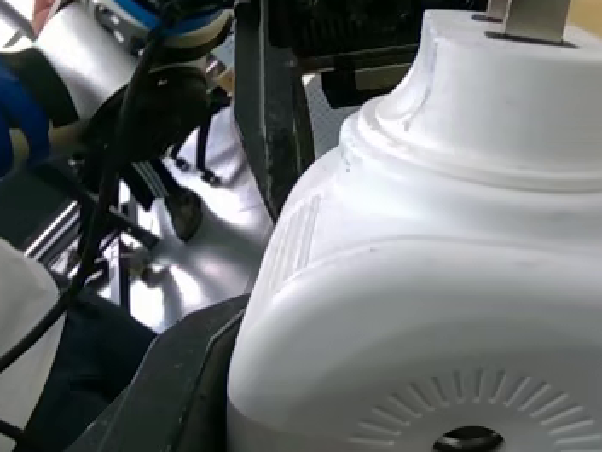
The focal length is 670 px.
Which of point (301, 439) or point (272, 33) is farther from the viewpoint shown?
point (272, 33)

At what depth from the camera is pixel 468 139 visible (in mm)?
65

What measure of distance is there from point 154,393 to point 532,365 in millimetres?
39

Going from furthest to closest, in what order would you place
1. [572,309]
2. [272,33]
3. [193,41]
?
[193,41] > [272,33] > [572,309]

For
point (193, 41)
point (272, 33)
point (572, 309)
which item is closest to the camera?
point (572, 309)

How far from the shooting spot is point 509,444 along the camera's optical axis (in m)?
0.071

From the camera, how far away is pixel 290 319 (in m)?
0.065

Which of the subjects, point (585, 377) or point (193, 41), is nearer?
point (585, 377)

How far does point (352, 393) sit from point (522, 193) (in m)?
0.026

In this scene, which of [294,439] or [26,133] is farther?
[26,133]

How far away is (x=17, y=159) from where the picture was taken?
0.317 metres

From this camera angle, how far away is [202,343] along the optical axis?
0.262ft

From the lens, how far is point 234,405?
0.071 metres

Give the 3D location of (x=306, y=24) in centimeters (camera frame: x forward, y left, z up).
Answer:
(17.0, -0.2, 5.0)

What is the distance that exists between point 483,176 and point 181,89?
27.5 cm

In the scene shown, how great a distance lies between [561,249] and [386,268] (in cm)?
1.8

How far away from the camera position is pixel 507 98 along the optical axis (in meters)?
0.063

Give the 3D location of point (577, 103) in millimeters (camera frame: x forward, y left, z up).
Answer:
(62, -27, 12)

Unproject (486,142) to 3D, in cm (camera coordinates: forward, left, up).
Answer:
(6.5, -1.8, 0.8)

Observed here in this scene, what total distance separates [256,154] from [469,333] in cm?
9.6

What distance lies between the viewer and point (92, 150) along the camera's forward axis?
34.1cm

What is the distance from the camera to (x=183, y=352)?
0.079 m

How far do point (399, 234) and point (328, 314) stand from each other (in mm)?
10
